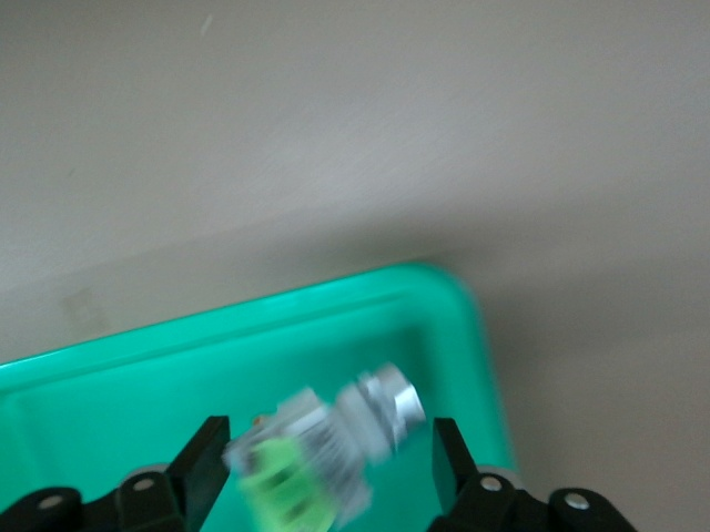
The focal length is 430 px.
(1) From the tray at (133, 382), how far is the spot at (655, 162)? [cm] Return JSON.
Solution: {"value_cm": 33.7}
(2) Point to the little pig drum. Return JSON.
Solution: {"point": null}
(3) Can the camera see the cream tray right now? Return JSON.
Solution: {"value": false}
